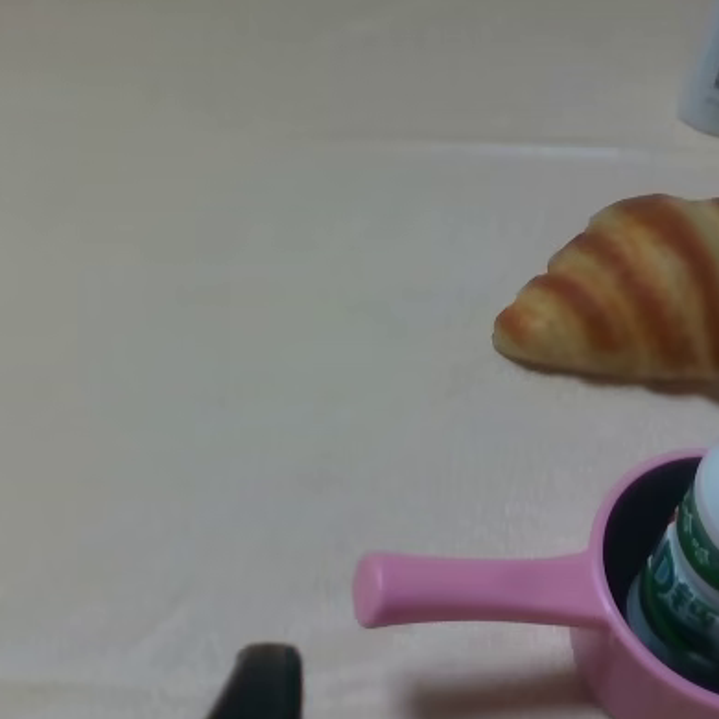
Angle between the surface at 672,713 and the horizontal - 86 degrees
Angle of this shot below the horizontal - 53 degrees
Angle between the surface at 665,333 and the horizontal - 62 degrees
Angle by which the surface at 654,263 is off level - 27 degrees
